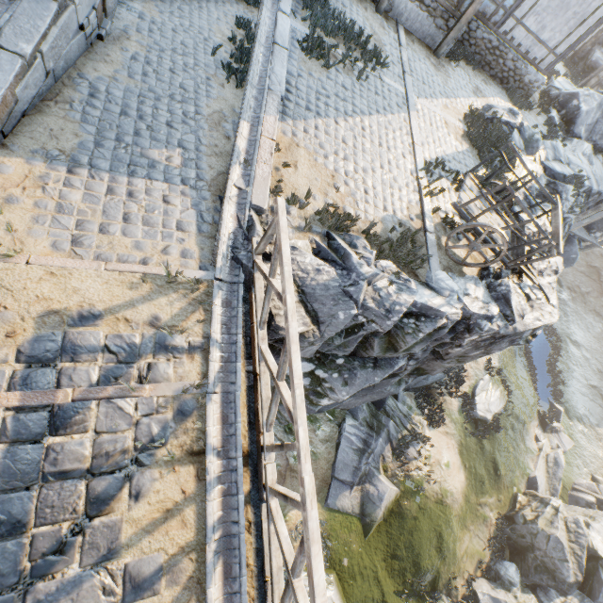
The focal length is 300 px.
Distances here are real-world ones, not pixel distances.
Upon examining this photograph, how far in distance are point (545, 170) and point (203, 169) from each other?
12920mm

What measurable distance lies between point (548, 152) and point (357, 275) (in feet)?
40.8

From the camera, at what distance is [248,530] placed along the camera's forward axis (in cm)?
339

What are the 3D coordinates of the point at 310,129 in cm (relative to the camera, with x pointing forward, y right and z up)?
(649, 19, 370)

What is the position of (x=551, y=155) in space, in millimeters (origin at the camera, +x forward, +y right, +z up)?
(11953, 9917, 5771)

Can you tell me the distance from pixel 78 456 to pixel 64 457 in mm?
115

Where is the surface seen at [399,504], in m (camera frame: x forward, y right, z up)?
(11.84, 3.83, -7.97)

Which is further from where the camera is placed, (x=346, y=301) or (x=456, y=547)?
(x=456, y=547)

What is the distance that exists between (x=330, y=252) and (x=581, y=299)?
3507 cm

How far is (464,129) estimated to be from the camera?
9.85 metres

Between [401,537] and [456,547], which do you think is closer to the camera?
[401,537]

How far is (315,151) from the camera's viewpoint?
20.7 feet

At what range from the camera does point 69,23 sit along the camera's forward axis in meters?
4.97

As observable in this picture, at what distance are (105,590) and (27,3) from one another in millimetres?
7625

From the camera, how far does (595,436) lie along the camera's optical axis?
22.5 metres

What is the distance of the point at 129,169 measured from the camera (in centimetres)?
472

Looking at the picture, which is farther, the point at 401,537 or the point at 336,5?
the point at 401,537

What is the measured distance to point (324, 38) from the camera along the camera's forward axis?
26.5 ft

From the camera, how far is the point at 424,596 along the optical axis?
11.7 metres

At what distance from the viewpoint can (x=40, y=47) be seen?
14.6 feet

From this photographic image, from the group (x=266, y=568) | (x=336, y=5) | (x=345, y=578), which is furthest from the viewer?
(x=345, y=578)

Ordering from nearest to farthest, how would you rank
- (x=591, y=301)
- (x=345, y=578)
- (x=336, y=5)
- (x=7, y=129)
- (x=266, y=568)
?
(x=266, y=568), (x=7, y=129), (x=336, y=5), (x=345, y=578), (x=591, y=301)

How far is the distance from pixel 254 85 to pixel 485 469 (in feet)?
64.6
